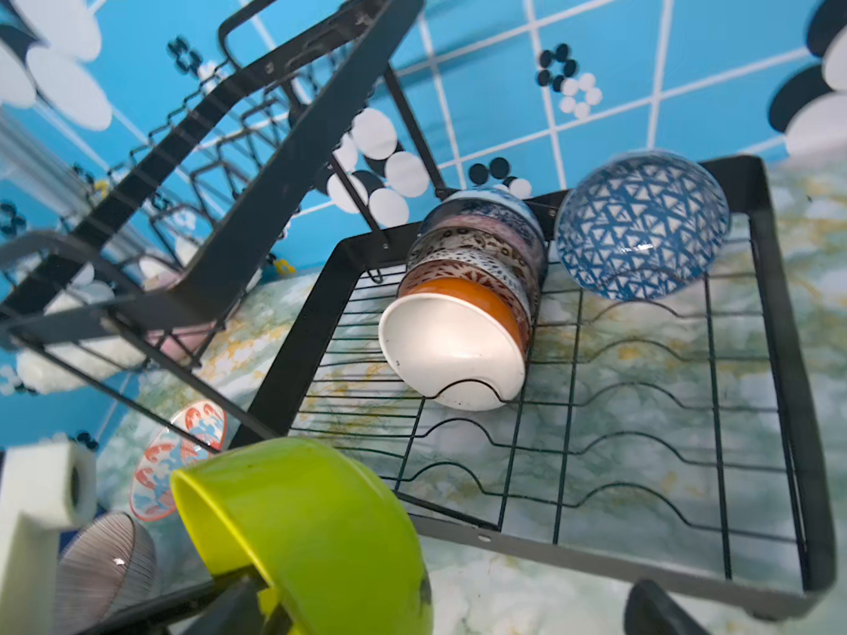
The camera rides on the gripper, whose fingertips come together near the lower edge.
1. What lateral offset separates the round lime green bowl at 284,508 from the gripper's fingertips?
Maybe 5 centimeters left.
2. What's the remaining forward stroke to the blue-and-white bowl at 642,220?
About 28 centimeters, forward only.
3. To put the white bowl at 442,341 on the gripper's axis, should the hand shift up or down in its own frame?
Shift down.
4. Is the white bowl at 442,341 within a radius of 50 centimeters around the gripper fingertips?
Yes.
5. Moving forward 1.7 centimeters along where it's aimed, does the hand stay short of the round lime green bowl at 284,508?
Yes.
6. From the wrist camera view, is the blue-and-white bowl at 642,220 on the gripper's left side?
No.
